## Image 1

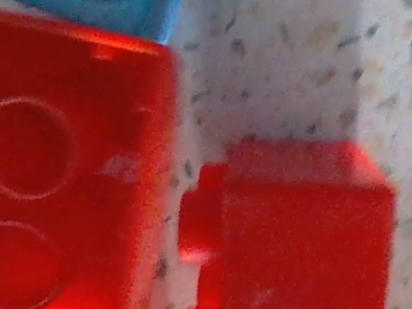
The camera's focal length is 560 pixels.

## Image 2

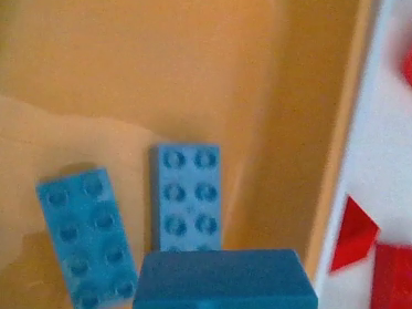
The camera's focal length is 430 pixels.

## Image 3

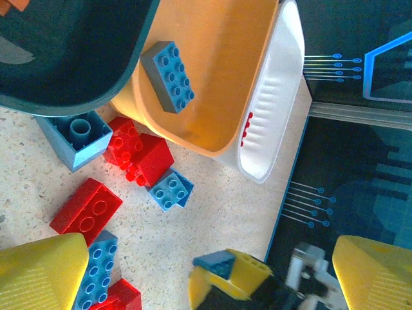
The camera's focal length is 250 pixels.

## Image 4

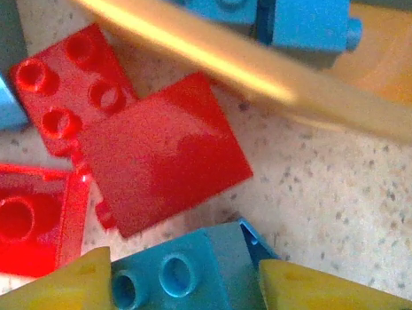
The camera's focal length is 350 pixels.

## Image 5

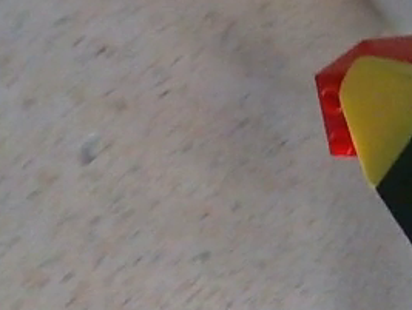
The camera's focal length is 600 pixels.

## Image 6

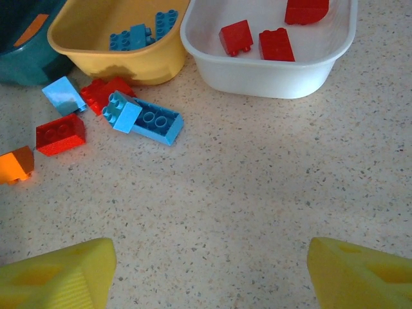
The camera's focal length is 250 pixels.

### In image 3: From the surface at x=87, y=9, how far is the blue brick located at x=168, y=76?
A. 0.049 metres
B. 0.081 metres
B

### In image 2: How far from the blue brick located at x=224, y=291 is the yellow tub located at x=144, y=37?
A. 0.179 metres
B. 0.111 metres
A

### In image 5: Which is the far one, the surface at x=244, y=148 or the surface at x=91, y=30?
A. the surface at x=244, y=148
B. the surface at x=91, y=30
A

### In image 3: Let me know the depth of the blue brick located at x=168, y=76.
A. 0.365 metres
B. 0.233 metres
B

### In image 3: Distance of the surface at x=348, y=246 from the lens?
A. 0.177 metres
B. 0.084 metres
B

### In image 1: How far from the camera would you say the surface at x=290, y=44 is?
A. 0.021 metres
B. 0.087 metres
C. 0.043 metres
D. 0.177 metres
B

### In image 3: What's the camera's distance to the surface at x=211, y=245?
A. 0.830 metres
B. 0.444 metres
B

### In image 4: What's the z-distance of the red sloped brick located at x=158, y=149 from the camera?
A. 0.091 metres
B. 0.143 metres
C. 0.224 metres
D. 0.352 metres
A

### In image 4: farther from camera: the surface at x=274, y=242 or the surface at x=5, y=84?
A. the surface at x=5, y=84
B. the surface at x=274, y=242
B

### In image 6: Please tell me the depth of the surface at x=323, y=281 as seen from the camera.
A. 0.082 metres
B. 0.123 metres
A

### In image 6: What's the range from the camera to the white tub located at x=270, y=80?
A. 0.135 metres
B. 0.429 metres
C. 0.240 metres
C

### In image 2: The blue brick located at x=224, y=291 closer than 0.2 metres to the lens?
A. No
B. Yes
B

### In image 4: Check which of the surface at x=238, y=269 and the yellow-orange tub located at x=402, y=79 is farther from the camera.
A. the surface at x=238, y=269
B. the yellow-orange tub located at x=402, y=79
B

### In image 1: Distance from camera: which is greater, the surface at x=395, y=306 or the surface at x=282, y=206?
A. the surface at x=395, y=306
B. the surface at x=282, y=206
A

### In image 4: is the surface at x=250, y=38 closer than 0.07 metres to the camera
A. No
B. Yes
A

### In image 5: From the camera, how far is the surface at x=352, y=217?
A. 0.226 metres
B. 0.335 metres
B

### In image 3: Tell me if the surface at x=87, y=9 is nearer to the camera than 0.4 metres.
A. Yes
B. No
A

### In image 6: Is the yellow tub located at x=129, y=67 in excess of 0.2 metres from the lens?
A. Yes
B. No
A

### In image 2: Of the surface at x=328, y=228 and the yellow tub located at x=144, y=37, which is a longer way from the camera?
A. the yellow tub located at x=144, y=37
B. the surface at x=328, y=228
A

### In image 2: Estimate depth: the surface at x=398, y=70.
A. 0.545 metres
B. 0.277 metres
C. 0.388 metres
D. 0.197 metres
B

